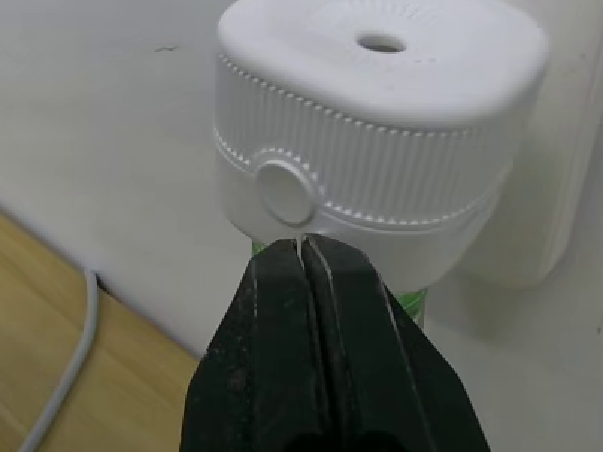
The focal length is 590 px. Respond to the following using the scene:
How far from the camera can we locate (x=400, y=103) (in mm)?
97

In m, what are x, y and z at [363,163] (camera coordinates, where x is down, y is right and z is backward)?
(-0.011, 0.011, -0.103)

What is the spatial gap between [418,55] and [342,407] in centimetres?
7.2

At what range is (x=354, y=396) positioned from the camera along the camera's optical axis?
6.2cm

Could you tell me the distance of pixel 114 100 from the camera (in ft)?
1.01

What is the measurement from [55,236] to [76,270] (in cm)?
3.5

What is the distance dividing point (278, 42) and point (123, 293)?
0.34 meters

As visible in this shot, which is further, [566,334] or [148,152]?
[148,152]

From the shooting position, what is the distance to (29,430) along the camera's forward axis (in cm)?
32.6

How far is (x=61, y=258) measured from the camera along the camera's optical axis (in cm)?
44.2

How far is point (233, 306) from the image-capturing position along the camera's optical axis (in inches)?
3.07

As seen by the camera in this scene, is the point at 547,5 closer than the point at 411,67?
No

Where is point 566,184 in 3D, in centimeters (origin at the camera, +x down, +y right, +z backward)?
(-1.1, 7.2, -16.4)

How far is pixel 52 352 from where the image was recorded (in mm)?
371

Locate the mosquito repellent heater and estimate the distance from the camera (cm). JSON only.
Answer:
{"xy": [378, 123], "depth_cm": 9.8}

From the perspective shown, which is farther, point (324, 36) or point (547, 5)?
point (547, 5)

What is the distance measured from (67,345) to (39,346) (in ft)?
0.06

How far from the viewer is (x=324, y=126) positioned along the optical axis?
0.10m
